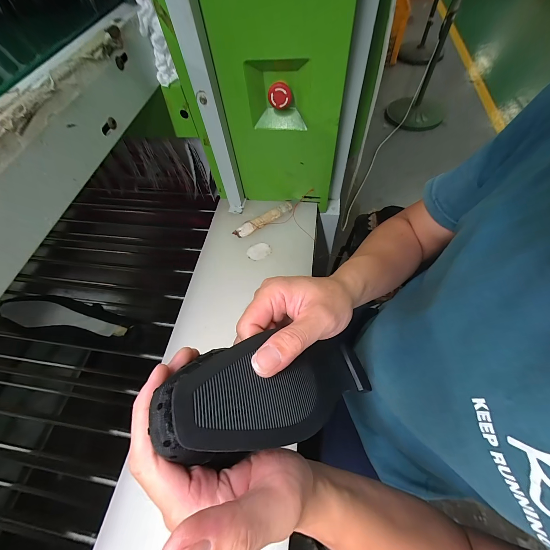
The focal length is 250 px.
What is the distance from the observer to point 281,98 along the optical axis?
40.0 centimetres

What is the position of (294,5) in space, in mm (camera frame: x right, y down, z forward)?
(18, -248, 229)

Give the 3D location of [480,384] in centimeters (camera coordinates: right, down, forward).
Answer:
(16.6, 8.9, 20.0)

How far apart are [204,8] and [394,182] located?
1574mm

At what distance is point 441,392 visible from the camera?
23.2cm

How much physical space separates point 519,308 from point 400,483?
0.41m

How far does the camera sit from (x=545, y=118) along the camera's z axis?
0.21 metres

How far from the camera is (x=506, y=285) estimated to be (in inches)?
7.60

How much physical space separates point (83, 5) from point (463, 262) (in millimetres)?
607

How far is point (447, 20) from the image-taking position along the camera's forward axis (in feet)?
4.73

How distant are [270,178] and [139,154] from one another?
29.4 cm

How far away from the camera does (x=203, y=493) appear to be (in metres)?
0.14

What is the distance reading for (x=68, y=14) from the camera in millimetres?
368

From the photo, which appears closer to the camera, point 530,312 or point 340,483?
point 530,312

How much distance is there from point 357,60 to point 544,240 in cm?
35.3

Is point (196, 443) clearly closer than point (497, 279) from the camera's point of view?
Yes

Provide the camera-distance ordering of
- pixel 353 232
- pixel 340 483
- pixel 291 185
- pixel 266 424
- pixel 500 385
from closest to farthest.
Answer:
pixel 266 424, pixel 500 385, pixel 340 483, pixel 291 185, pixel 353 232

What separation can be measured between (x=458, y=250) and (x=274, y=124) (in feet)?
1.18

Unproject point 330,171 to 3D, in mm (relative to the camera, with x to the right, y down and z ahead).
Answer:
(114, -214, 510)

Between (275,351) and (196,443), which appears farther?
(275,351)

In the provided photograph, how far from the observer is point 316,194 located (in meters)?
0.55

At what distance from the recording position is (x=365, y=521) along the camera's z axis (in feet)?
0.67

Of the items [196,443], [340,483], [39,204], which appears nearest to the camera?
[196,443]
